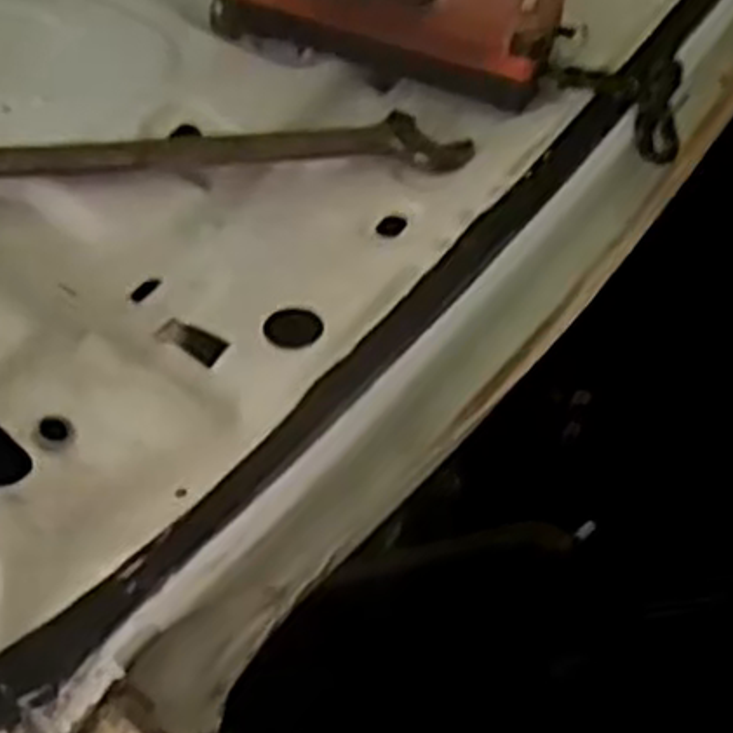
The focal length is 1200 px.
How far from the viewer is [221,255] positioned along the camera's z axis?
50.4 cm

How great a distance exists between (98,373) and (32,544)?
0.075m

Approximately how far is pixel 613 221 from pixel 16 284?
0.269 m

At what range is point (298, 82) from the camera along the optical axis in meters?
0.573

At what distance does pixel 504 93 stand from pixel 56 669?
1.099 ft

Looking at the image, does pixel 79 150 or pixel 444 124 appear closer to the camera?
pixel 79 150

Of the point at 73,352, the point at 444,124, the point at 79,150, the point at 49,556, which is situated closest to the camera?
the point at 49,556

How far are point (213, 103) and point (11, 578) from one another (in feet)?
0.825

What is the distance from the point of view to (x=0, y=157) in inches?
19.10

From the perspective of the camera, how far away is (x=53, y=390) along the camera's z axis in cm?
44.0

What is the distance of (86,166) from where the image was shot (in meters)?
0.500

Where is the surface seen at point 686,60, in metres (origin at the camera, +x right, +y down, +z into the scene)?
(0.156, -0.149, 0.576)

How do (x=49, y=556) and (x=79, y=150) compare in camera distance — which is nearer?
(x=49, y=556)

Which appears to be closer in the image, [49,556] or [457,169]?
[49,556]

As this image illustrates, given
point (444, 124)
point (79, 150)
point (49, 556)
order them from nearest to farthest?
point (49, 556)
point (79, 150)
point (444, 124)

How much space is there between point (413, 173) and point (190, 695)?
9.77 inches

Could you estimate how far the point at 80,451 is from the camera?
43.1 cm

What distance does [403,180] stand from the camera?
1.753 ft

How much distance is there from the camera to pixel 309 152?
1.750 feet

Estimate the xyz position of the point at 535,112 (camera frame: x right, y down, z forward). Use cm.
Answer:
(8.0, -12.1, 56.6)

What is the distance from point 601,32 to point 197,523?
1.099ft

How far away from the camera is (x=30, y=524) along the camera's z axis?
405 millimetres

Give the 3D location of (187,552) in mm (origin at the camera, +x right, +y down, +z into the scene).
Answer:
(-61, 64, 412)
